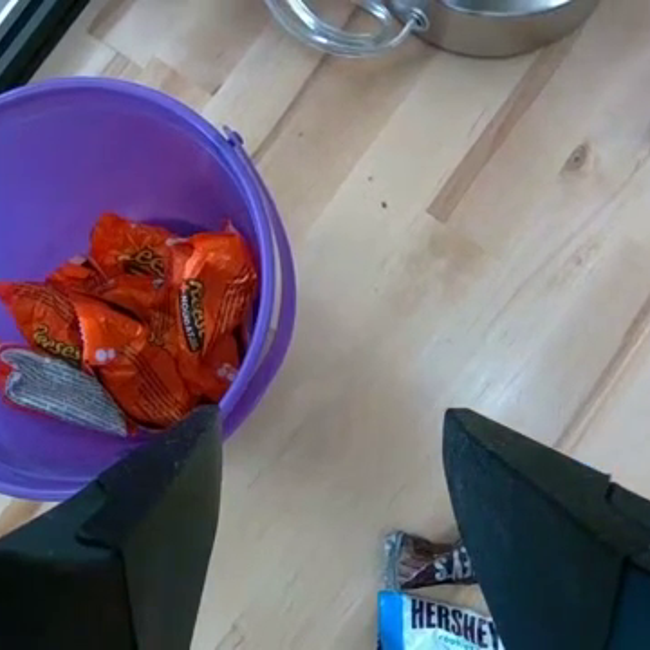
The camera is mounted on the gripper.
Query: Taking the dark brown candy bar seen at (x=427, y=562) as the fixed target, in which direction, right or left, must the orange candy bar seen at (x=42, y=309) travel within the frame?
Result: right
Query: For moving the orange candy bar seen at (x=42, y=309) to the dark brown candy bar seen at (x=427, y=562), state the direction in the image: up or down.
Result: down
